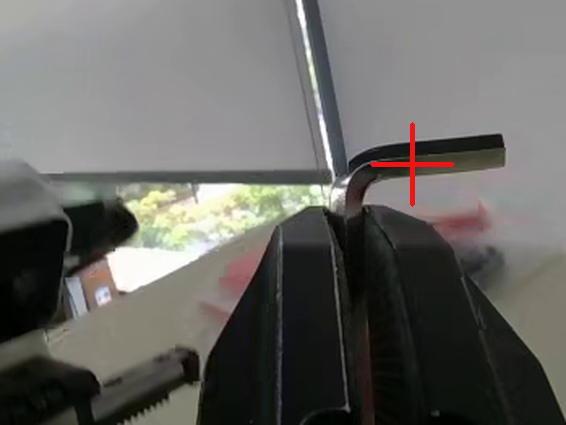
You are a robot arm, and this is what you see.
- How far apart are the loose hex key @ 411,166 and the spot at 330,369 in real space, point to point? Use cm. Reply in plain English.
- Looks like 4.8 centimetres.
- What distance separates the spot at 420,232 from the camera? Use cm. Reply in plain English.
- Maybe 8.4 centimetres.
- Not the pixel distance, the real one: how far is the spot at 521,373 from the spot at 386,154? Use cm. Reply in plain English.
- Straight line: 4.6 centimetres.
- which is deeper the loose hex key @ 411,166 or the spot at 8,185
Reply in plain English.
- The spot at 8,185, by depth.
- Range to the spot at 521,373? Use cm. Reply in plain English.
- 6.5 centimetres.
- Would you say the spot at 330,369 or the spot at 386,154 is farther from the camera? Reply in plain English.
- It's the spot at 386,154.
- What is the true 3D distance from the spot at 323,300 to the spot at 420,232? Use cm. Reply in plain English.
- Estimated: 2.0 centimetres.
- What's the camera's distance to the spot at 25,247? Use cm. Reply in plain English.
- The camera is 16.7 centimetres from the spot at 25,247.
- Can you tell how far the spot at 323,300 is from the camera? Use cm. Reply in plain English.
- Roughly 7.1 centimetres.
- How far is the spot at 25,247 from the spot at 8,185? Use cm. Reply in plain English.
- Just about 1.7 centimetres.
